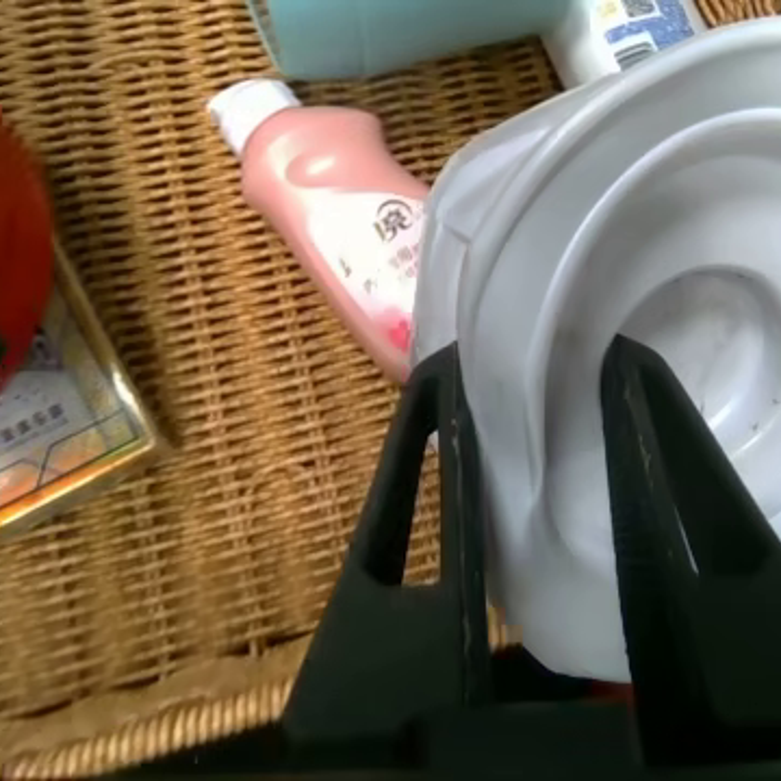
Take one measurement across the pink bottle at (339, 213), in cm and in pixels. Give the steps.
Physical size: about 4.4 cm
Opposite edges: (293, 251), (400, 166)
Size in the image = sqrt((400 - 293)^2 + (251 - 166)^2) = 137 px
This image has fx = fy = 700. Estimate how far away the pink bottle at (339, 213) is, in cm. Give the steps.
Depth = focal length * physical size / size in the image = 700 * 4.4 / 137 = 22.5 cm
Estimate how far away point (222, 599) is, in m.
0.221
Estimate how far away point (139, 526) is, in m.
0.220
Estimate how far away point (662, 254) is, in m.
0.121
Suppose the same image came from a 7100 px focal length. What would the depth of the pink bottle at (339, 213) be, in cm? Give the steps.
Depth = focal length * physical size / size in the image = 7100 * 4.4 / 137 = 228.0 cm
